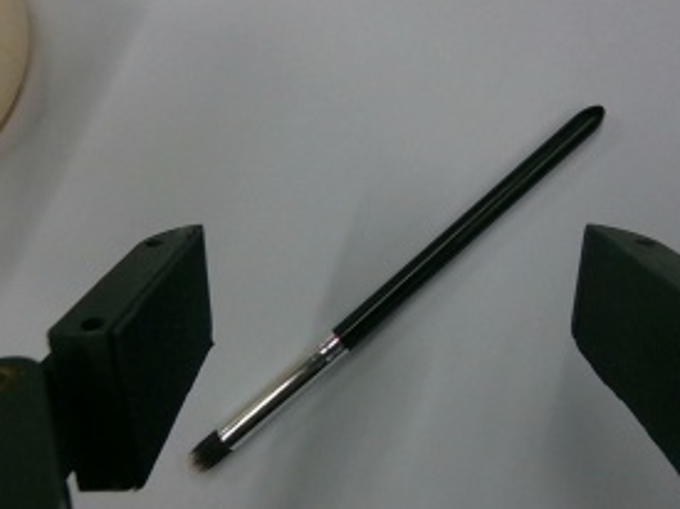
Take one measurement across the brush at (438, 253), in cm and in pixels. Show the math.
Physical size ~ 15.2 cm
Edge pixels: (199, 462), (603, 110)
Size in the image = sqrt((603 - 199)**2 + (462 - 110)**2) = 536 px
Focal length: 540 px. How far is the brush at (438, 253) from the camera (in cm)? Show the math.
Distance = focal length * physical size / size in the image = 540 * 15.2 / 536 = 15.3 cm
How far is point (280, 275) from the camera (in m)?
0.156
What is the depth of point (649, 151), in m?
0.159
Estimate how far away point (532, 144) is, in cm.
16.3
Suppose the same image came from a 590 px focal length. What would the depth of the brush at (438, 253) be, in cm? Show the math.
Distance = focal length * physical size / size in the image = 590 * 15.2 / 536 = 16.7 cm
